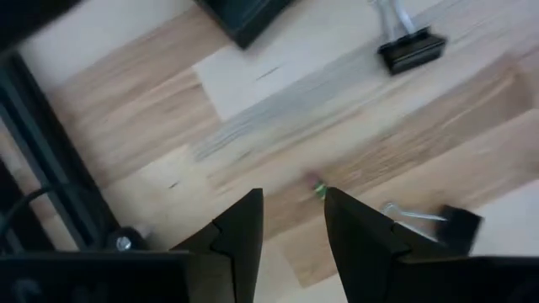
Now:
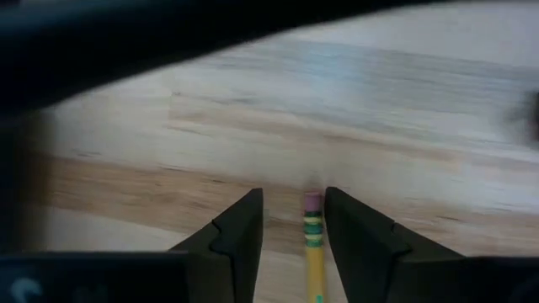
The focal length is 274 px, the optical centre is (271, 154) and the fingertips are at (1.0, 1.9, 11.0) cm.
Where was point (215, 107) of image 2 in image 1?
[232, 169]
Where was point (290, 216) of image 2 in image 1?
[306, 196]
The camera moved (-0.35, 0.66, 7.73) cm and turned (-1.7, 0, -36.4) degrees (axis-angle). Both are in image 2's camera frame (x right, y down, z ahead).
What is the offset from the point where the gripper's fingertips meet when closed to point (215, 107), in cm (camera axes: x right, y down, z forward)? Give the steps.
In image 1: (232, 169)
Lens distortion: small
Without the rotation = (232, 169) rotated by (1.7, 0, 36.4) degrees = (233, 135)
Parallax in y = 135 − 107 = 28 px
Pixels from centre = 135 − 154 = -19 px
Depth = (focal length × move down − pixels from centre × move ahead) / parallax = (274 × 0.66 − (-19) × 7.73) / 28 = (180.84 − (-146.87)) / 28 = 327.71 / 28 = 11.7 cm
Right of the camera = (x − centre x) × depth / focal length = (215 − 271) × 11.7 / 274 = -2.4 cm
Down from the camera = (y − centre y) × depth / focal length = (107 − 154) × 11.7 / 274 = -2.0 cm
Offset = (right, down, depth) − fingertips = (-2.4, -2.0, 11.7) − (1.0, 1.9, 11.0) = (-3.4, -3.9, 0.7) cm
Is that point where the fingertips would close? no
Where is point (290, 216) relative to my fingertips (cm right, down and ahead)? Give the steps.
In image 1: (306, 196)
Lens distortion: small
Without the rotation = (306, 196) rotated by (1.7, 0, 36.4) degrees = (277, 201)
Parallax in y = 201 − 216 = -15 px
Pixels from centre = 201 − 154 = 47 px
Depth = (focal length × move down − pixels from centre × move ahead) / parallax = (274 × 0.66 − 47 × 7.73) / (-15) = (180.84 − 363.31) / (-15) = -182.47 / (-15) = 12.2 cm
Right of the camera = (x − centre x) × depth / focal length = (290 − 271) × 12.2 / 274 = 0.8 cm
Down from the camera = (y − centre y) × depth / focal length = (216 − 154) × 12.2 / 274 = 2.8 cm
Offset = (right, down, depth) − fingertips = (0.8, 2.8, 12.2) − (1.0, 1.9, 11.0) = (-0.2, 0.9, 1.2) cm
Is that point where the fingertips would close? maybe
